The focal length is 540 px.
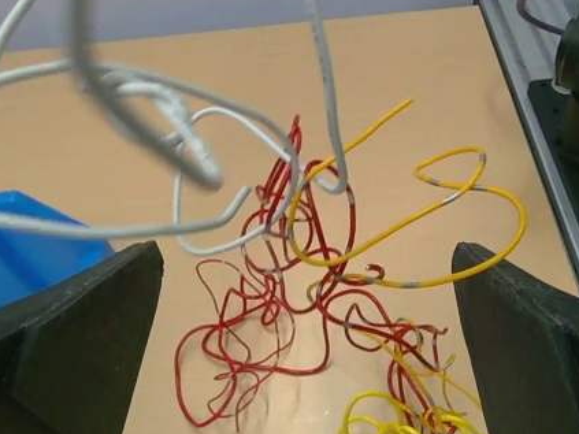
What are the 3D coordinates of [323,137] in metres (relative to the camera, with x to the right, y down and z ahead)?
(0.033, -0.076, 0.512)

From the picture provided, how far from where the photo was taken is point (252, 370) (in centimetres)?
37.1

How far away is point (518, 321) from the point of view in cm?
10.1

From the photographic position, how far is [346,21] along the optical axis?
2.112ft

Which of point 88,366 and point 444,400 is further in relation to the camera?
point 444,400

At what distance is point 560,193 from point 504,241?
6.7cm

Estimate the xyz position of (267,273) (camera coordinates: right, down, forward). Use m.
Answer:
(-0.016, 0.042, 0.410)

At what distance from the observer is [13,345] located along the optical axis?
8.6cm

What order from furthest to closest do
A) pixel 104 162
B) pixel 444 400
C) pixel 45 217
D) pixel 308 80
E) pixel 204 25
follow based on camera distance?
pixel 204 25 > pixel 308 80 > pixel 104 162 > pixel 45 217 > pixel 444 400

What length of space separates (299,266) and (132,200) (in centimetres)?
17.7

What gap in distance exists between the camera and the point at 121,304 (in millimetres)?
126

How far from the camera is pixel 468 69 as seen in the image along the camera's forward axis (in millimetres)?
545

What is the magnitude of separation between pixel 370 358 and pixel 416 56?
0.353 m

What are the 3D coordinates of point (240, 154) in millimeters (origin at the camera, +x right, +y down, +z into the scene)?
(-46, -60, 514)

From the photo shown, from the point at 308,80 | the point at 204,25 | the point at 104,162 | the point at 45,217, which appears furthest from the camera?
the point at 204,25

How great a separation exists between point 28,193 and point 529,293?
0.521m

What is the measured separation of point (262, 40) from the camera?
64.3cm

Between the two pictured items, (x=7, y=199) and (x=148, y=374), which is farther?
(x=148, y=374)

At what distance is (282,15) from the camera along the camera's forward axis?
0.686 m

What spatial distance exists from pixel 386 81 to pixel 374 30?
103 millimetres

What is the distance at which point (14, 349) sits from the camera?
8.6cm
